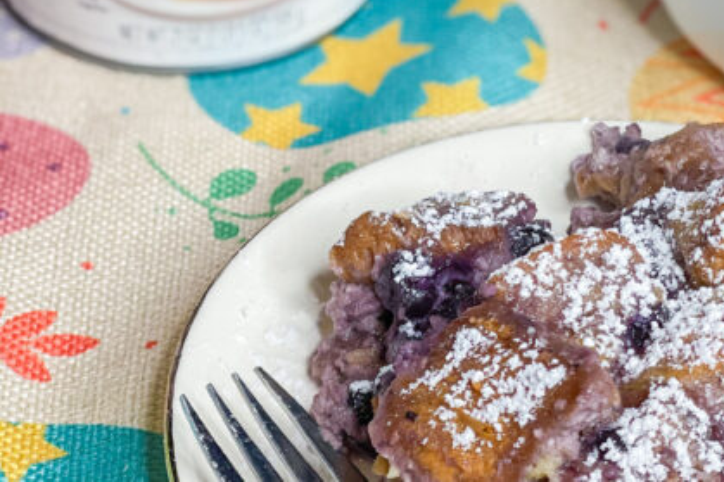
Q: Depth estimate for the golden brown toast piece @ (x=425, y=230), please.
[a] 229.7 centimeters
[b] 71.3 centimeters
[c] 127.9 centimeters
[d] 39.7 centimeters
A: d
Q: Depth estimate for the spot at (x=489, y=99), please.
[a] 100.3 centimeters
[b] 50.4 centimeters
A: b
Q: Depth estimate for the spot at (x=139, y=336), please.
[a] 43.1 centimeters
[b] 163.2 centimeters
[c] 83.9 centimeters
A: a
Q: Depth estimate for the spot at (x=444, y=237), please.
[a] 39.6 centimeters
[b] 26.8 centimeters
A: a
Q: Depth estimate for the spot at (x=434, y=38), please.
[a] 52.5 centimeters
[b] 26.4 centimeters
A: a
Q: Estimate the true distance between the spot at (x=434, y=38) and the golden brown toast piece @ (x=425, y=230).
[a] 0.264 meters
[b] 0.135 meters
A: b
